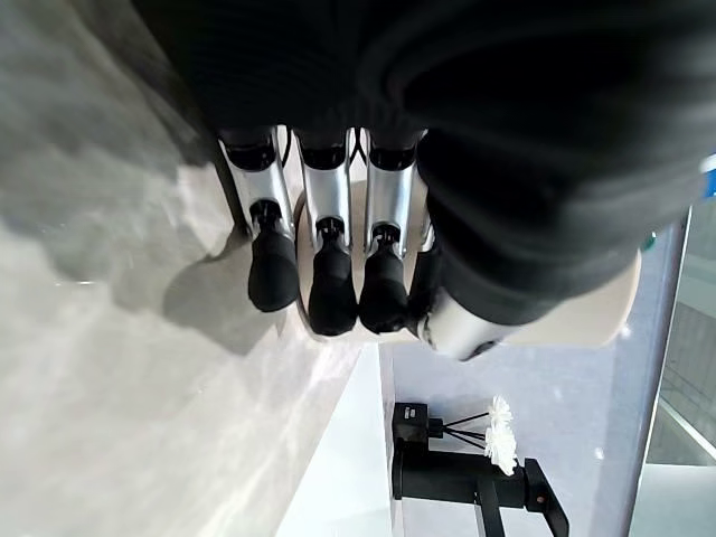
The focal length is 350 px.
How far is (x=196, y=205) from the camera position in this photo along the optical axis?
8.9 cm

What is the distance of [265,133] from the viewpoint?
9.7cm

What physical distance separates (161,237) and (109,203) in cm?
1.4

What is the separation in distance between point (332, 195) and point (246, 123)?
0.051m

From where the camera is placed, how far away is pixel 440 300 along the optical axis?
0.095 metres

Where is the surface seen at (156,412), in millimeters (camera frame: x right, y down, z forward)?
(-45, 27, 76)

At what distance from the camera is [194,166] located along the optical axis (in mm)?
87

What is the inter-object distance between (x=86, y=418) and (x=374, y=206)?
0.350ft

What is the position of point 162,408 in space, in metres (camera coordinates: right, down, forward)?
(-0.045, 0.027, 0.078)

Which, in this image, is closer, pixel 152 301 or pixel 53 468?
pixel 53 468

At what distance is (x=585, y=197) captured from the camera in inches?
1.95

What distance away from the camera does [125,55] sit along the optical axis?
0.219 ft

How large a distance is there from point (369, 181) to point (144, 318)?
88 millimetres

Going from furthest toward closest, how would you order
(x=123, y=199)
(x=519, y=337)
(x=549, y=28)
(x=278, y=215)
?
1. (x=519, y=337)
2. (x=278, y=215)
3. (x=123, y=199)
4. (x=549, y=28)

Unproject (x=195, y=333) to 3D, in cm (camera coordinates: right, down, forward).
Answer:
(-4.3, 1.1, 8.9)

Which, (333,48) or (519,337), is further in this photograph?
(519,337)

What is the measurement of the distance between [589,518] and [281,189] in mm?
666

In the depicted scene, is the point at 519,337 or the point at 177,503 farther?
the point at 519,337

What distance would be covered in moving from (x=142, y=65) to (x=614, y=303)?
17.2 centimetres

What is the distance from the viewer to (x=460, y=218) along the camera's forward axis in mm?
68

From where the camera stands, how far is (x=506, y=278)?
0.066 metres

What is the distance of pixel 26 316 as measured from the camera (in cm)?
5.0

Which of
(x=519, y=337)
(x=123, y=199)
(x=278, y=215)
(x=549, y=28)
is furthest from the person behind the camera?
(x=519, y=337)
